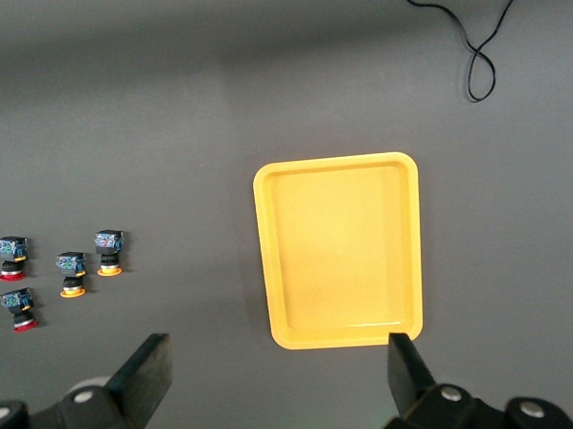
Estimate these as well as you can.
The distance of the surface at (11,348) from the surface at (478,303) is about 91.4 cm.
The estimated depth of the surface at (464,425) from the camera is 9.1 cm.
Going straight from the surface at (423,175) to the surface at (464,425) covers 56.5 cm.
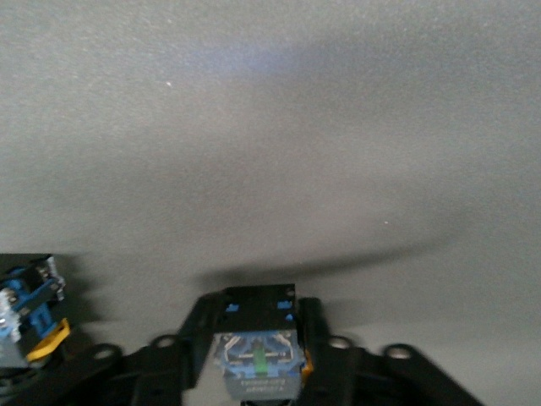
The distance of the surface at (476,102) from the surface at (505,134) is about 1.8 cm.
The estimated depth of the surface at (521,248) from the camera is 13.9 cm.
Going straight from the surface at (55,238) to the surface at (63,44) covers 8.2 cm.
